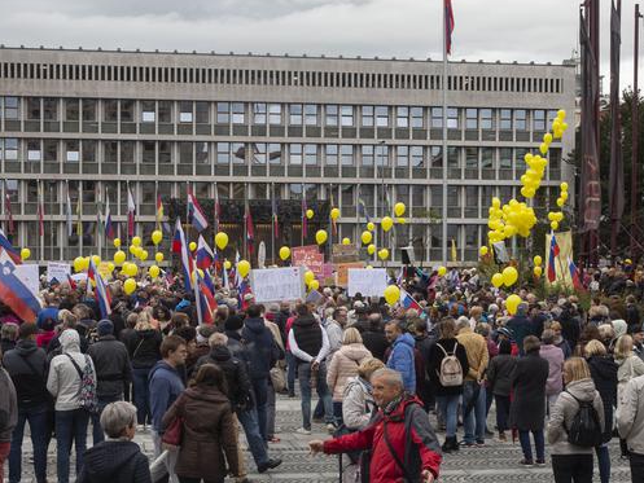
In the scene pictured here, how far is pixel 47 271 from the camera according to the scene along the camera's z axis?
136ft

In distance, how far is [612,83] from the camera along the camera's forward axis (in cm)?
3255

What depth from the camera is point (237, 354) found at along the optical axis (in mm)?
14554

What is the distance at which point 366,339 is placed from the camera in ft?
55.3

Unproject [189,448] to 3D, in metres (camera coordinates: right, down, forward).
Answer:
(-1.00, 1.58, 9.46)

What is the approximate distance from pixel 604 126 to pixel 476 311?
6281 cm

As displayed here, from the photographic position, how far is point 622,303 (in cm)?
2539

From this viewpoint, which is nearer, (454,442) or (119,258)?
(454,442)

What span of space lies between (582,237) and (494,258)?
3.45m

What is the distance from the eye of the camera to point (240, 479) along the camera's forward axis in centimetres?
1321

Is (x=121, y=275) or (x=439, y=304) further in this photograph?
(x=121, y=275)

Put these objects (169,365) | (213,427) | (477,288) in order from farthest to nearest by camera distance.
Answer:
(477,288)
(169,365)
(213,427)

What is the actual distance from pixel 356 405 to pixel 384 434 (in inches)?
67.6

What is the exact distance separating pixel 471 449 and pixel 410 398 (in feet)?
26.1

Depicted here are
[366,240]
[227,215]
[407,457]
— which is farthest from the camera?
[227,215]

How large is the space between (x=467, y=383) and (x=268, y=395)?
259cm

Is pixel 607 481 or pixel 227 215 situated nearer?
pixel 607 481

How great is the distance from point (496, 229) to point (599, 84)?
22.7 ft

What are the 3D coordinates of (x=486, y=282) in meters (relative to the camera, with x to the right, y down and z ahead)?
(4.70, 1.18, 35.20)

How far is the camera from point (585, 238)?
120 feet

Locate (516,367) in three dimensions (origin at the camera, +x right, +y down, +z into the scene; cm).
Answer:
(225, 146, 1427)

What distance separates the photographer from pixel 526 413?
1423 centimetres

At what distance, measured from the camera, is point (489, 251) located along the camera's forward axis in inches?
1449
